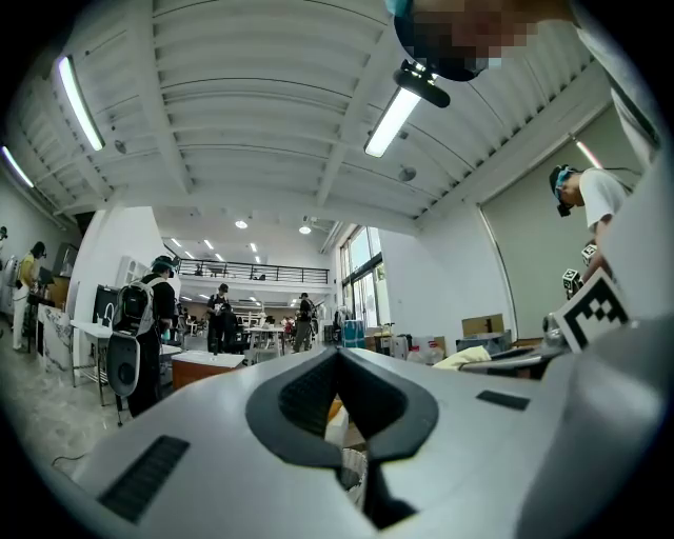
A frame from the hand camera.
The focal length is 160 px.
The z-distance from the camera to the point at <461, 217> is 202 cm.
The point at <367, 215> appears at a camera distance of 245 cm.
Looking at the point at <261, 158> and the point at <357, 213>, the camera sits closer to the point at <261, 158>.
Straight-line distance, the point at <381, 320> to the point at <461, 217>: 331 cm.
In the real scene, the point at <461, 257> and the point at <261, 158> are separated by 303 cm, point to point.
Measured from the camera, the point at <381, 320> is 435 cm away.
